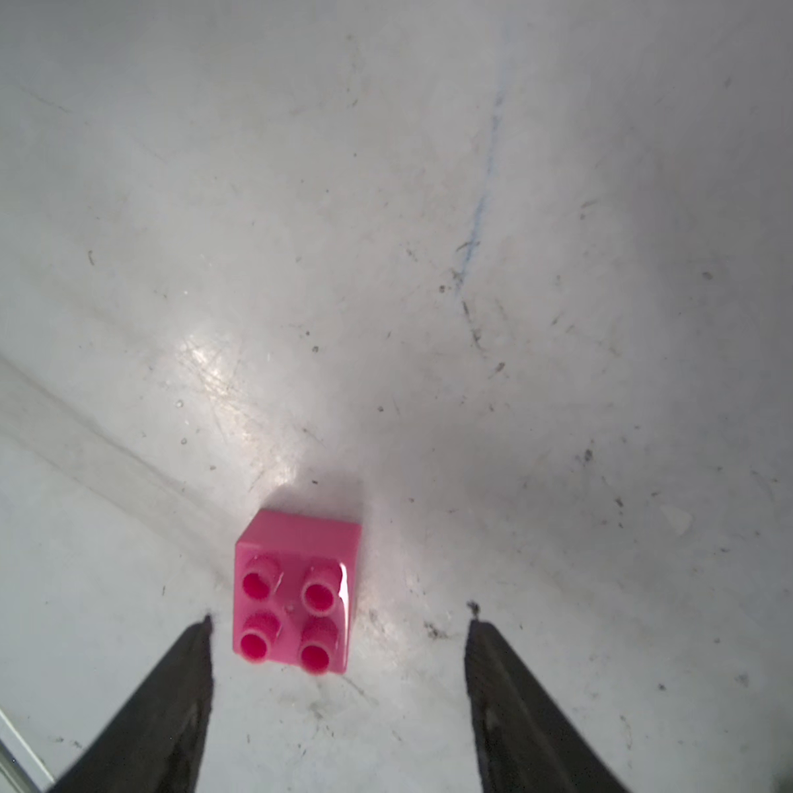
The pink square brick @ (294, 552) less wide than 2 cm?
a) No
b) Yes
a
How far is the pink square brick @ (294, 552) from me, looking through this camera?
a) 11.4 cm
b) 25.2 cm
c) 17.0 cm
a
